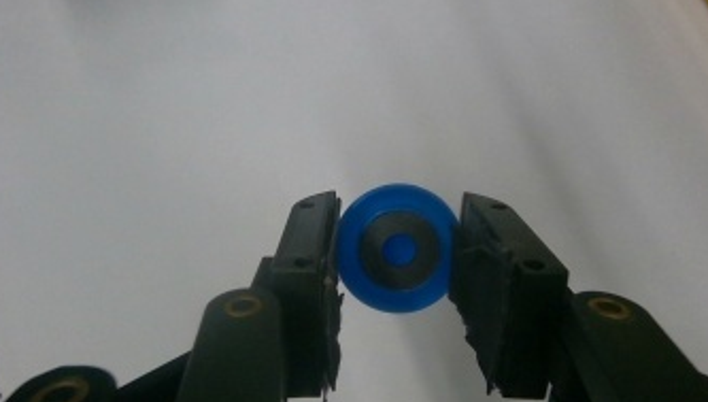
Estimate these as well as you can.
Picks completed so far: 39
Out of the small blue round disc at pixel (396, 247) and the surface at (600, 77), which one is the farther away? The surface at (600, 77)
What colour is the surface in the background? It is a pale greyish white.
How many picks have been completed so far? 39 picks
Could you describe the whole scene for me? Two dark gripper jaws reach in from the bottom of the view, with a round blue object between them. The object has a dark ring around a blue centre. Behind it all is a plain, pale surface with some soft shadows.
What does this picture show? It shows a black two-jawed gripper with a round blue object between its jaws, against a plain pale background.
